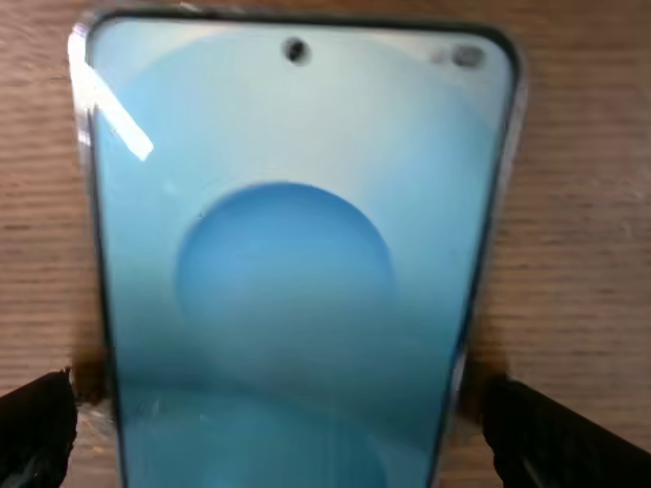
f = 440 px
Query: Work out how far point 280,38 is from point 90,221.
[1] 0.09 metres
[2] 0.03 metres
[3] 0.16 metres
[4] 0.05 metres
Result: 4
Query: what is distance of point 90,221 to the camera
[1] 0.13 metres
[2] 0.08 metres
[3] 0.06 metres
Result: 2
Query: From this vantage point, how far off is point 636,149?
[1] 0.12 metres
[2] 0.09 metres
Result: 2
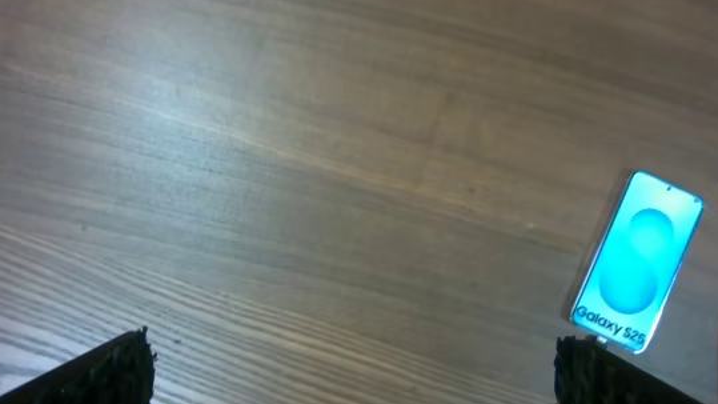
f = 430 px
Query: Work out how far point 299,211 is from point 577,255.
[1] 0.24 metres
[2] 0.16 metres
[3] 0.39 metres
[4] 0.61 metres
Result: 1
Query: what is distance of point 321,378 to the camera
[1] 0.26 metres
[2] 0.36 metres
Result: 2
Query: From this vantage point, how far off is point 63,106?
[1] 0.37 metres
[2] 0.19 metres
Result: 1
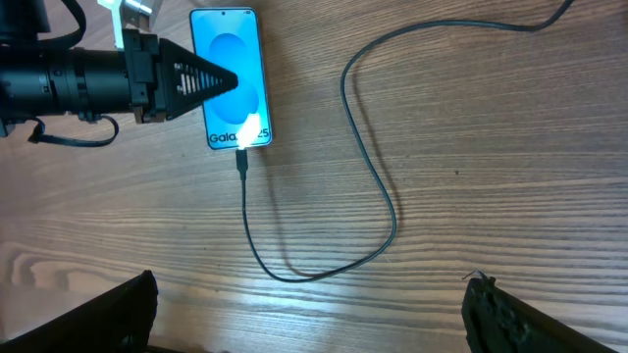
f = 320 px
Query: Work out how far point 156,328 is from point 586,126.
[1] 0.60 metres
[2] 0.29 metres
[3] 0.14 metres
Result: 1
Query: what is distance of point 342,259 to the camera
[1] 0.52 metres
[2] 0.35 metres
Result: 2
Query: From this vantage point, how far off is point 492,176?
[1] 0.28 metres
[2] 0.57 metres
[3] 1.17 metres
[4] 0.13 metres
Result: 1
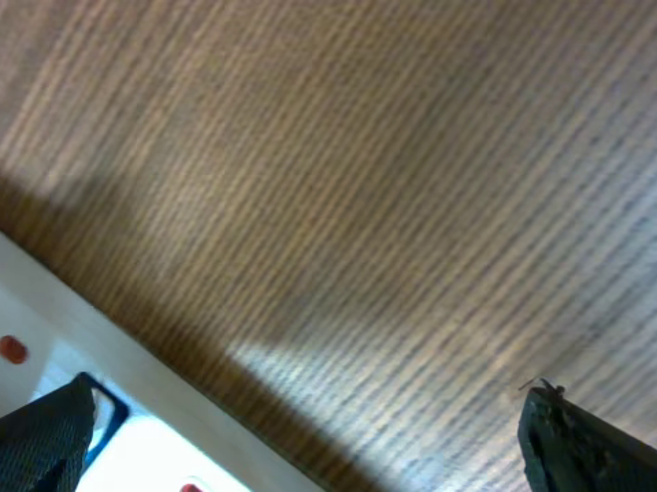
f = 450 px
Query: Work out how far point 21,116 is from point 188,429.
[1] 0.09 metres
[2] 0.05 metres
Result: 1
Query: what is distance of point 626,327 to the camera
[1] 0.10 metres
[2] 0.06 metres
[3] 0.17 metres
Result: 1
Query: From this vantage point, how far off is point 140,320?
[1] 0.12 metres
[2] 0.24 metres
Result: 1
